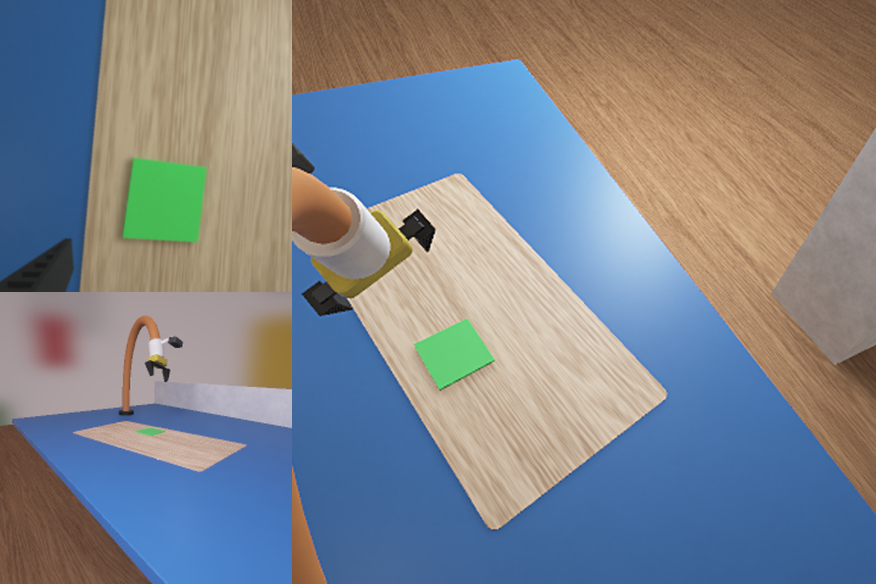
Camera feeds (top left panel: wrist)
Operator: How much does the wrist need to advance for the fingertips to be even with the tile seen at (164, 201)? No need to be exact. Say it as you would aloud.
Robot: Twenty centimetres
Operator: Looking at the gripper, is the tile seen at (164, 201) off to its left or its right?
Robot: Left
